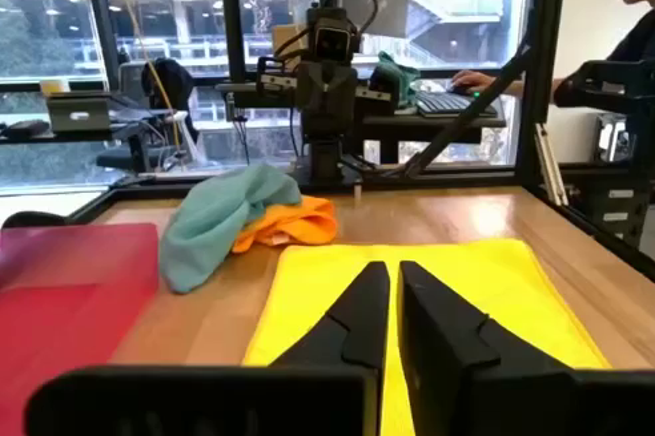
The teal-blue microfiber towel seen at (225, 202): move left or right to align with the gripper? Answer: Right.
To bring the yellow cloth seen at (489, 269) to the teal-blue microfiber towel seen at (225, 202), is the motion to the right or to the left in the image? Answer: Left.
is the teal-blue microfiber towel seen at (225, 202) down or up from the yellow cloth seen at (489, 269) in the photo? one word answer Answer: Up.
